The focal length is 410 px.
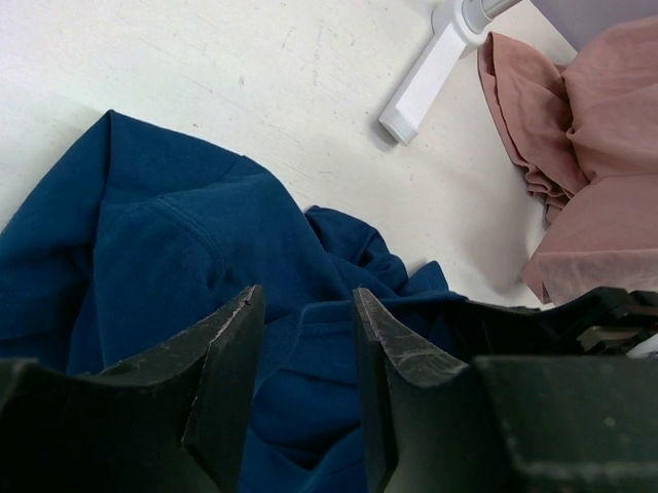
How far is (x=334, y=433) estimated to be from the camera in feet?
0.72

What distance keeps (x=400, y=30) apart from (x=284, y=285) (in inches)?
11.82

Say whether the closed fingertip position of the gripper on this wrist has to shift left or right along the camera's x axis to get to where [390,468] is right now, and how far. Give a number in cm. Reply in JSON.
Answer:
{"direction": "right", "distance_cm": 1.8}

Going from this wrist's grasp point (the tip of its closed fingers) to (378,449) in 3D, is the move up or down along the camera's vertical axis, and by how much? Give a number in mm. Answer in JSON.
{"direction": "down", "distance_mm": 23}

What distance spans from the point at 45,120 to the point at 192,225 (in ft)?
0.40

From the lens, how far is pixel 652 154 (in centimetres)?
34.2

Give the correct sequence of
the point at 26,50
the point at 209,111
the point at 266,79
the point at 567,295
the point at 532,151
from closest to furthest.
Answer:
the point at 26,50, the point at 209,111, the point at 266,79, the point at 567,295, the point at 532,151

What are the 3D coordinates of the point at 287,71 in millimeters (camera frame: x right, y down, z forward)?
(-26, -138, 309)

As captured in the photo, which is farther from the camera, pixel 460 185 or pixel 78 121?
pixel 460 185

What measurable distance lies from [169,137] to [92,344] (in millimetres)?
111

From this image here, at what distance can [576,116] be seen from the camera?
437mm

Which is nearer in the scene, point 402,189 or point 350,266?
point 350,266

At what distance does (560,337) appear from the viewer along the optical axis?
0.20 meters

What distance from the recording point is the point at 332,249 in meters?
0.28

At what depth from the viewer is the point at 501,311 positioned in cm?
23.9

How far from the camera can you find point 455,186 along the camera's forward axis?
393 millimetres

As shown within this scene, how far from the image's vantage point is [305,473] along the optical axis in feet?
0.67

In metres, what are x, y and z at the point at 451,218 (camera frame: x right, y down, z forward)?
(0.124, -0.030, 0.382)

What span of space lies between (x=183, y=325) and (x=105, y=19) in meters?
0.20

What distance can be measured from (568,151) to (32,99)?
1.671ft

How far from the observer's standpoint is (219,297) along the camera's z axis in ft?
0.61

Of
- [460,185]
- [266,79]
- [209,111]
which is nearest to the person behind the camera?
[209,111]

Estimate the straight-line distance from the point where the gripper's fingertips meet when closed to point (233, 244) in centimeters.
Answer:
5.6

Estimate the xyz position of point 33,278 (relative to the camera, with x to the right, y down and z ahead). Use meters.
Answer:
(-0.132, 0.013, 0.183)

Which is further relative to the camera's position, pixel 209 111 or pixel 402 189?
pixel 402 189

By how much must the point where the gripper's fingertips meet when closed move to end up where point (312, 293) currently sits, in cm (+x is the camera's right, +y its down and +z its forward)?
(0.0, 0.8, 8.6)

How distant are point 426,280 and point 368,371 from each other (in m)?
0.24
